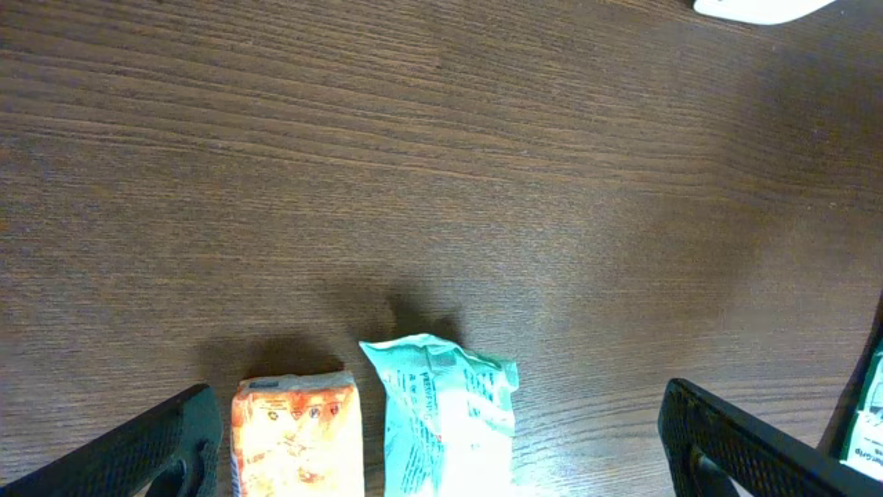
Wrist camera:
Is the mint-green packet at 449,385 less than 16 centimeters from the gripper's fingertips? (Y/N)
Y
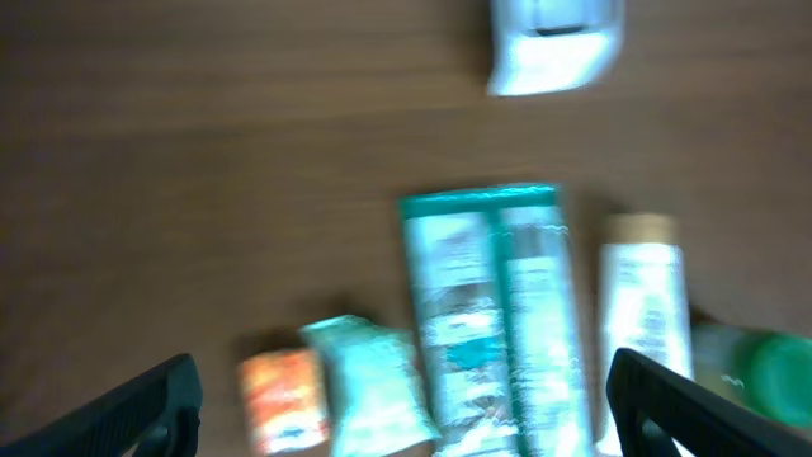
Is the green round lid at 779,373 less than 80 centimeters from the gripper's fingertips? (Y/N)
Y
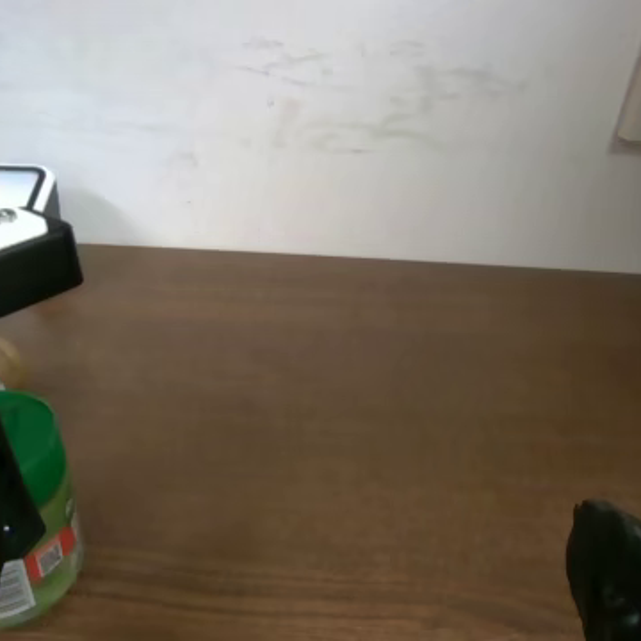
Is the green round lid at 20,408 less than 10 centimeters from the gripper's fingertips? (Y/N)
N
